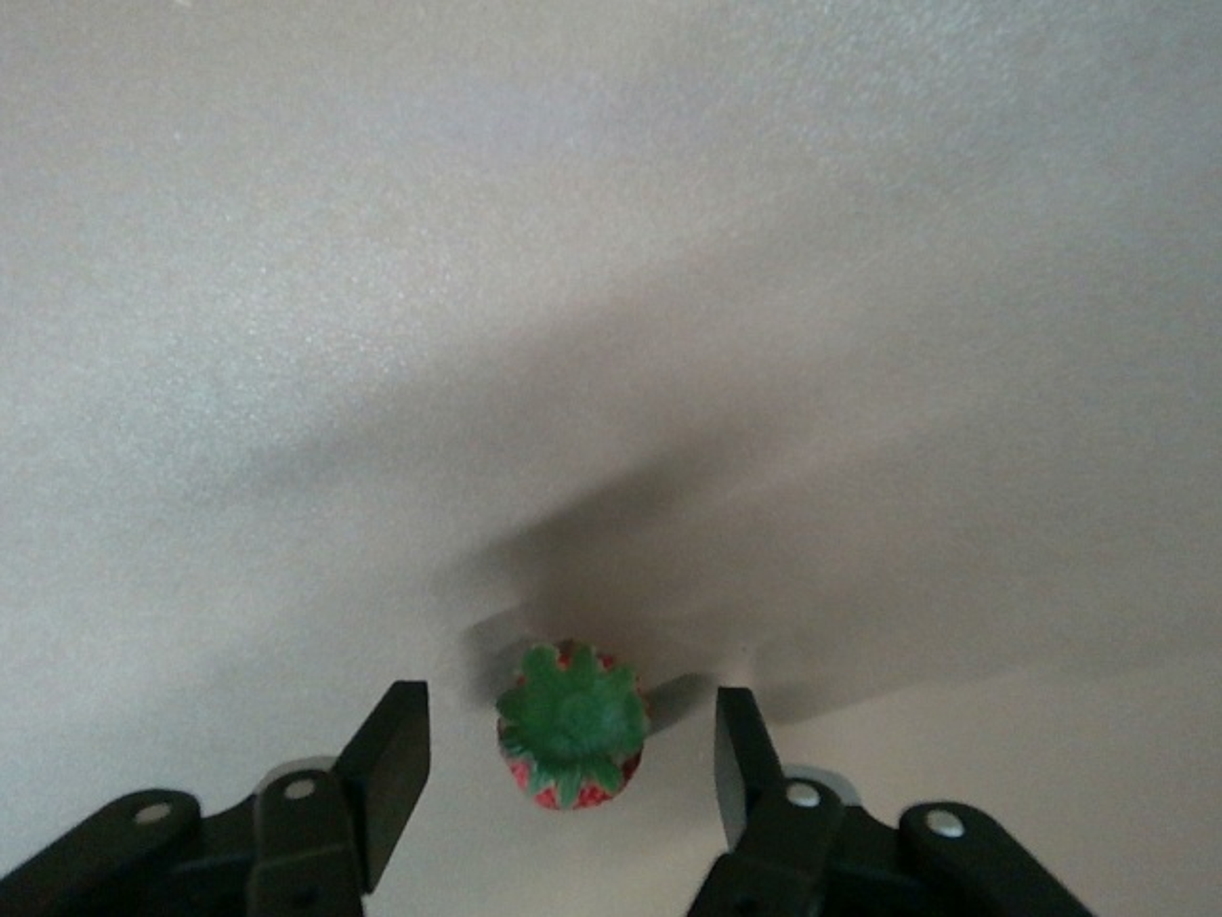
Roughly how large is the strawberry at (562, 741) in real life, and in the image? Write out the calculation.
Real size ≈ 3.0 cm
Opposite edges: (531, 795), (612, 659)
Size in pixels = √((612 - 531)² + (795 - 659)²) = 158 px
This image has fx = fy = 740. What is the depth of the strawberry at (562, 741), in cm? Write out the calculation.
Distance from the camera = focal length · real size / size in pixels = 740 · 3.0 / 158 = 14.1 cm
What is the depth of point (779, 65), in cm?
11.9
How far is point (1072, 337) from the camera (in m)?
0.129
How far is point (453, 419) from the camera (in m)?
0.145
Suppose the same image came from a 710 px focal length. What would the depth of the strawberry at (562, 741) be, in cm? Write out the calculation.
Distance from the camera = focal length · real size / size in pixels = 710 · 3.0 / 158 = 13.5 cm
